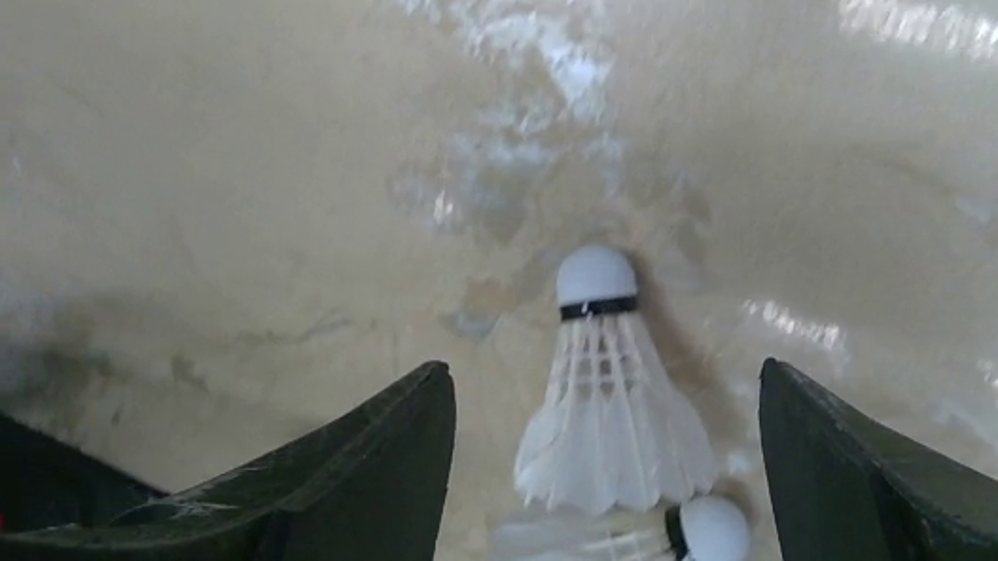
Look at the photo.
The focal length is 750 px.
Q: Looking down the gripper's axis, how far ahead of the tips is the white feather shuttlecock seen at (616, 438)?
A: roughly 2.5 centimetres
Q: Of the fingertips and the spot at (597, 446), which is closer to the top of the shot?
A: the fingertips
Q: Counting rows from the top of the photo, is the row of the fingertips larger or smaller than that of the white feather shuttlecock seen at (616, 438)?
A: smaller
